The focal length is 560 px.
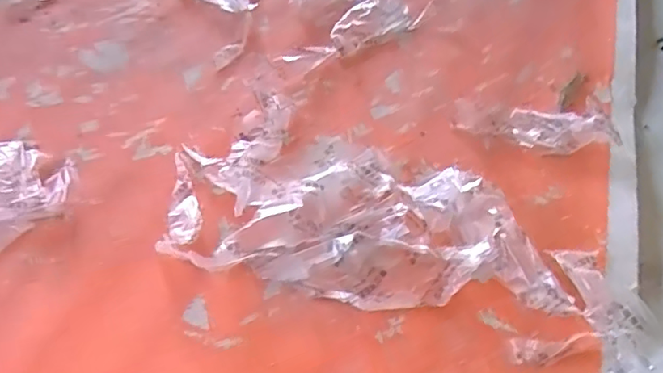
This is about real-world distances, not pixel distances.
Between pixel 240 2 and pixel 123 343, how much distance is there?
0.71 m

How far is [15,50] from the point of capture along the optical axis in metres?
1.06

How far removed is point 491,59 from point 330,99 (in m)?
0.30

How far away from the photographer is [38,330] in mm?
594

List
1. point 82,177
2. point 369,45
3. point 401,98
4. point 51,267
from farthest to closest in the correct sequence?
point 369,45 → point 401,98 → point 82,177 → point 51,267

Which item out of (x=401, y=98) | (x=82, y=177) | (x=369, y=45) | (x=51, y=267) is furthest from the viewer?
(x=369, y=45)

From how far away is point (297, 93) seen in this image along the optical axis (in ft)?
2.97

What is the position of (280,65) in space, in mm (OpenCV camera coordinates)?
(-83, -199, 925)

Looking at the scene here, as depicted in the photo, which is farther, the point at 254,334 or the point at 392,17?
the point at 392,17

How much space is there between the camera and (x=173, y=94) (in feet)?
3.00

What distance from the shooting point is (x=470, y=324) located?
59.0 centimetres

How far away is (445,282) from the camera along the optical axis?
24.19 inches

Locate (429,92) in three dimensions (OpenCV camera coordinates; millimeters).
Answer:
(158, -151, 903)

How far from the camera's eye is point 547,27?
102.8 cm

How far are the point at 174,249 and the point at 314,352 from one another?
20.6 cm

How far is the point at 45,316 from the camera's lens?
0.61 m

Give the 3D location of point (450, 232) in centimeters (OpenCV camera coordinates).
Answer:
(14.1, 5.5, 66.3)

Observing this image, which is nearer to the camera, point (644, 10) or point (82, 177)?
point (82, 177)

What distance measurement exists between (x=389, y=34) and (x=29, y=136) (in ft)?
2.05

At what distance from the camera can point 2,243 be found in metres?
0.69

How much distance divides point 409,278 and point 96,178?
444mm

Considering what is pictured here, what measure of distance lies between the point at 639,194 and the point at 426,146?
28.2 cm

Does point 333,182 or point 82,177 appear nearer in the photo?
point 333,182
